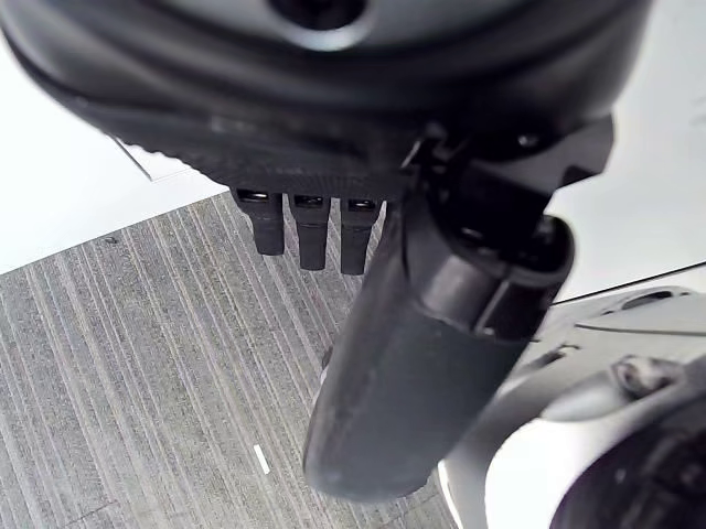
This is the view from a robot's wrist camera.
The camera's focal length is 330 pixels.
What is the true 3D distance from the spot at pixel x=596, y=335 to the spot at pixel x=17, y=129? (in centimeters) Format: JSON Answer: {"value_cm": 54.0}
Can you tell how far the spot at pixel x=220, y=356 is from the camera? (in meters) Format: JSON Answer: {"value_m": 0.578}
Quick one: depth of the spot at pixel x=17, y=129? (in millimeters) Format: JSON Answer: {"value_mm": 349}
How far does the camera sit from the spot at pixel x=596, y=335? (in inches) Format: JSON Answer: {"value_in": 4.3}
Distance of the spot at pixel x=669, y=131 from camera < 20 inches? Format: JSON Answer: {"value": true}
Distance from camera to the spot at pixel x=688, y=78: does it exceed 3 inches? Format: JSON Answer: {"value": true}
